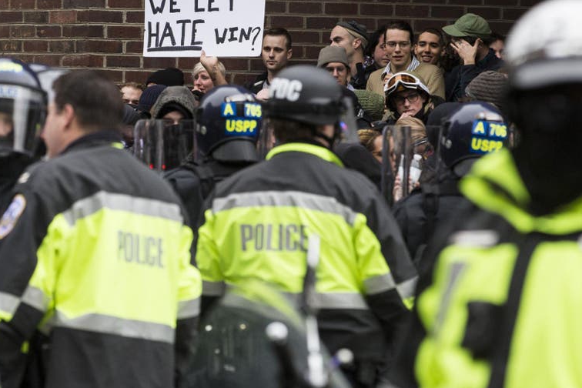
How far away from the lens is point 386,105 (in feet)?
71.4

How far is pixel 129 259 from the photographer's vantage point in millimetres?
11084

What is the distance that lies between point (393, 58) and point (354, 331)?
10816mm

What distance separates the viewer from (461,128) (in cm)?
1525

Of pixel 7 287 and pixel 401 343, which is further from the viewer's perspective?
pixel 7 287

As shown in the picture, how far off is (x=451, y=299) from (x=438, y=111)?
12.6 metres

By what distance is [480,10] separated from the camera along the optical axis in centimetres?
2800

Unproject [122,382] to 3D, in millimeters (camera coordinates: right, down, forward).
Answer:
(-566, 636, 10979)

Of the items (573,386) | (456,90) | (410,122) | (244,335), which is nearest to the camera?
(573,386)

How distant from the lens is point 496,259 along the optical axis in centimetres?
549

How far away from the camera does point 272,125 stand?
1288 cm

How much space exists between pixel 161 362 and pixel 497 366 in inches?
239

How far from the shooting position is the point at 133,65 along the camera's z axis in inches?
1066

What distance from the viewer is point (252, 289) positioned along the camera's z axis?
748 cm

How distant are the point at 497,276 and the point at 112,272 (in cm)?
557

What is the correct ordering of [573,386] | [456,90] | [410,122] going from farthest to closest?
1. [456,90]
2. [410,122]
3. [573,386]

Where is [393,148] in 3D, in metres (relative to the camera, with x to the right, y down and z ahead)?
(0.52, -0.23, 16.40)

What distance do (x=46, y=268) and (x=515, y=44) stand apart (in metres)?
5.30

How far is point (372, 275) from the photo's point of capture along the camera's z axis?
12.5 m

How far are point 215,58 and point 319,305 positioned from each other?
10.5 m

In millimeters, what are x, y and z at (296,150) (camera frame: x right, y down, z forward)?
(22, -168, 12604)

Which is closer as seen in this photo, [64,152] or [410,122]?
[64,152]

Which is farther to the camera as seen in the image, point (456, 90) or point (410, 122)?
point (456, 90)
